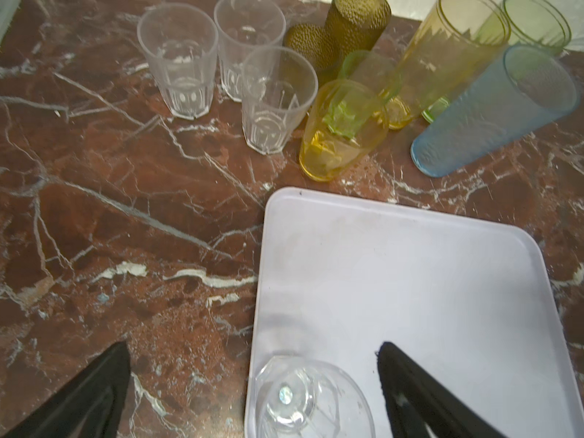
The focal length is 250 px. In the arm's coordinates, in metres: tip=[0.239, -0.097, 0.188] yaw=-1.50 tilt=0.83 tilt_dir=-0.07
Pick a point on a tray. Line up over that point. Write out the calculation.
Tray: at (372, 272)
Going straight down, the gripper lands at: (228, 331)
Error right in the picture ~ 0.175 m
Error up in the picture ~ 0.061 m
Picture right, in the arm's axes = (cos(yaw), sin(yaw)) = (cos(-1.50), sin(-1.50)) = (0.071, -0.997)
Picture up, in the arm's axes = (-sin(yaw), cos(yaw)) = (0.997, 0.071)
Move = error right * picture right + error up * picture up = 0.175 * (0.071, -0.997) + 0.061 * (0.997, 0.071) = (0.073, -0.170) m
Goal = tip + move = (0.239, -0.097) + (0.073, -0.170) = (0.312, -0.267) m
Distance to move = sqrt(0.073**2 + (-0.170)**2) = 0.185 m
Lined up to begin with (within 0.02 m)? 0.185 >= 0.02, so no
